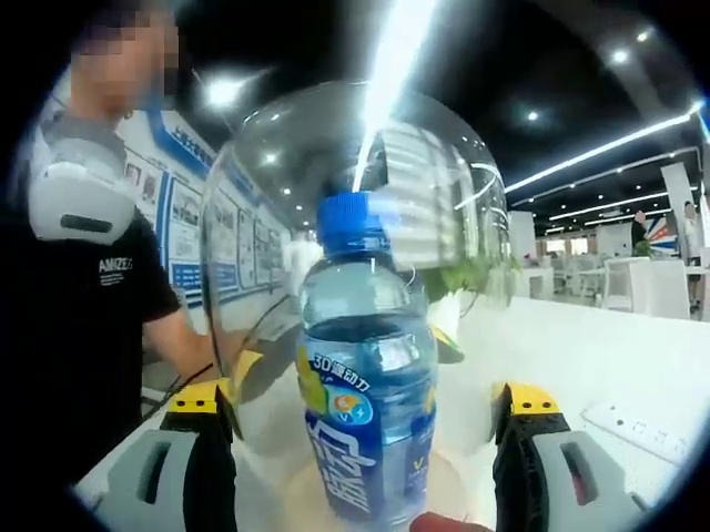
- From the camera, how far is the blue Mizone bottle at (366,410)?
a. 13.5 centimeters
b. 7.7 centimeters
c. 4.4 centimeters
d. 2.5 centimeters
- b
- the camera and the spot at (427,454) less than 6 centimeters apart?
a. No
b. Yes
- a
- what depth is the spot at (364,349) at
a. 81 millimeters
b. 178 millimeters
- a
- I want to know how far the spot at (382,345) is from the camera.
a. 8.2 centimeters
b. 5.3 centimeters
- a
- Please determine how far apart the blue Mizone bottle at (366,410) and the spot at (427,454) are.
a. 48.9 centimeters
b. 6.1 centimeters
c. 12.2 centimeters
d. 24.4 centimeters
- b
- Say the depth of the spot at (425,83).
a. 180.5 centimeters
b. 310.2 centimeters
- a
